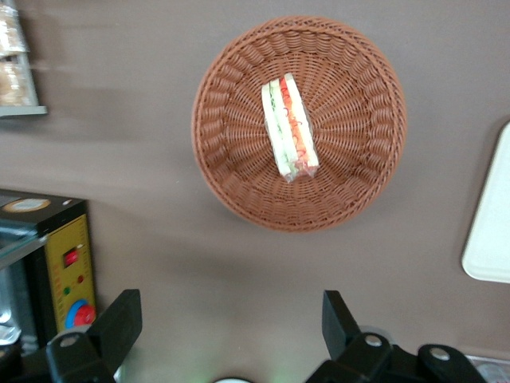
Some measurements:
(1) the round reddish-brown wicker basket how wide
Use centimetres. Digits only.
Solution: 29.0
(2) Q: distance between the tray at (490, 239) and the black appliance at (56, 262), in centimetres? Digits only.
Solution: 69.6
